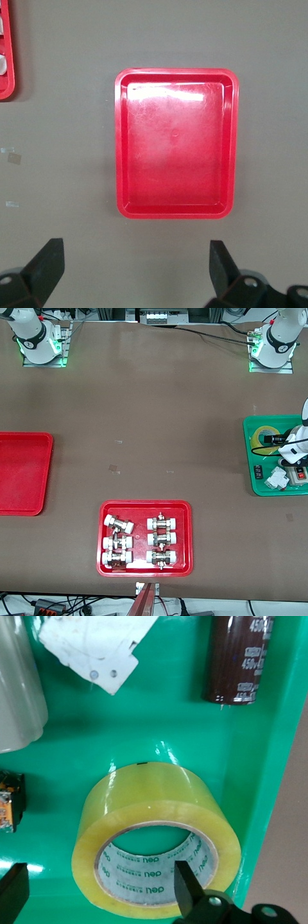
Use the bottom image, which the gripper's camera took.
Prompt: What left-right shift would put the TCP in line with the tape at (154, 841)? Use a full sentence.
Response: The left-right offset of the tape at (154, 841) with respect to the end effector is 4.2cm right.

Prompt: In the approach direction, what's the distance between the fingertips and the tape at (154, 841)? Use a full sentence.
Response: Projected onto the approach axis, the distance from the fingertips to the tape at (154, 841) comes to 5.3cm.

